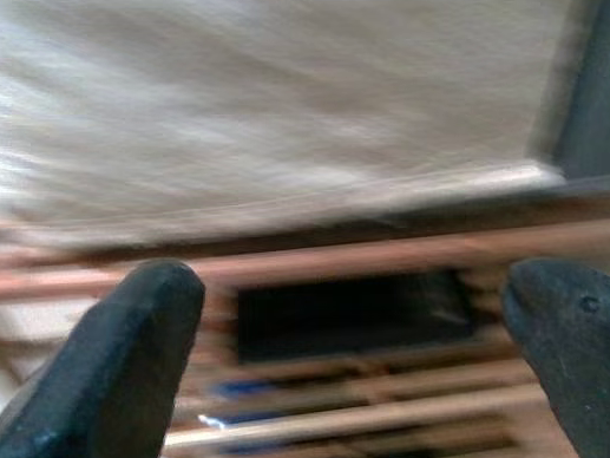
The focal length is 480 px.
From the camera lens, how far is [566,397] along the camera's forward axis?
8.0cm

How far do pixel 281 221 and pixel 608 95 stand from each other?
230 millimetres

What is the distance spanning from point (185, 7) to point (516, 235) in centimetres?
27.0

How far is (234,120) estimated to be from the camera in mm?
278

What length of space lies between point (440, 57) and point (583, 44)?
0.301 ft

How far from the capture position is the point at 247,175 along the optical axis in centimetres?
29.5

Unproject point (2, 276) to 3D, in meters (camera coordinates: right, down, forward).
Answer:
(-0.205, 0.033, 0.323)

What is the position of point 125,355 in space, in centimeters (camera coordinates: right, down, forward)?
(-2.4, 1.7, 6.4)

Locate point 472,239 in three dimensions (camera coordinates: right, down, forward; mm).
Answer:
(124, 8, 347)

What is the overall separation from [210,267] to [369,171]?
0.127 meters

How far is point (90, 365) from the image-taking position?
0.200 ft

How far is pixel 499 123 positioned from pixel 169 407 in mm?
286

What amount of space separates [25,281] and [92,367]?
1.015ft

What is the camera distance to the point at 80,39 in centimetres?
25.1

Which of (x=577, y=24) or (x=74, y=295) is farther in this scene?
(x=74, y=295)

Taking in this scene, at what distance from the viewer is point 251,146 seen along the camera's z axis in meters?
0.287

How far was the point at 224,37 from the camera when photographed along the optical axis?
0.840ft

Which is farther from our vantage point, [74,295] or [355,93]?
[74,295]

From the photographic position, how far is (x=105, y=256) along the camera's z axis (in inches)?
12.77

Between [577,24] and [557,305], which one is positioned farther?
[577,24]

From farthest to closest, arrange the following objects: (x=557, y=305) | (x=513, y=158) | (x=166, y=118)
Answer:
(x=513, y=158)
(x=166, y=118)
(x=557, y=305)

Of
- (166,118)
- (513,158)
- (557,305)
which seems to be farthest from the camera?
(513,158)

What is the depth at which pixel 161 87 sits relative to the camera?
0.876 feet
